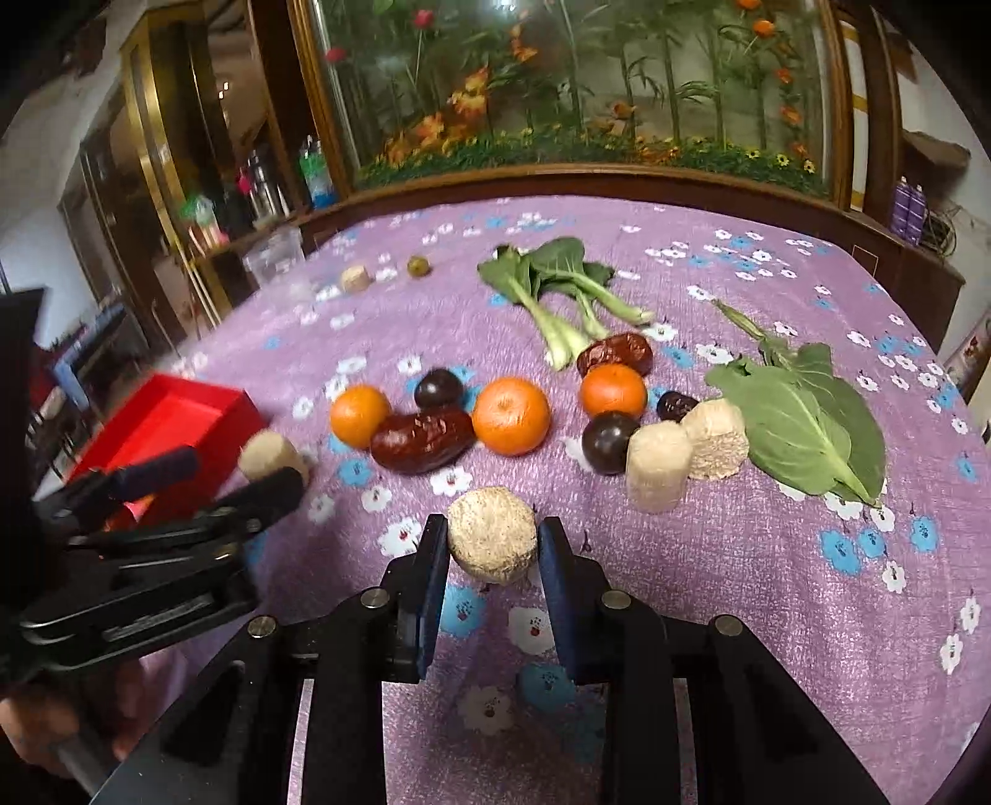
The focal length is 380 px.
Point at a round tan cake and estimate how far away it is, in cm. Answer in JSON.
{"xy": [492, 534], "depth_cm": 11.5}
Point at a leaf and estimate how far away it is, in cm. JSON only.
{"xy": [799, 422], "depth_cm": 15.0}
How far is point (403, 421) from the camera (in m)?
0.18
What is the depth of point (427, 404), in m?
0.20
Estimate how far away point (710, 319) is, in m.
0.25
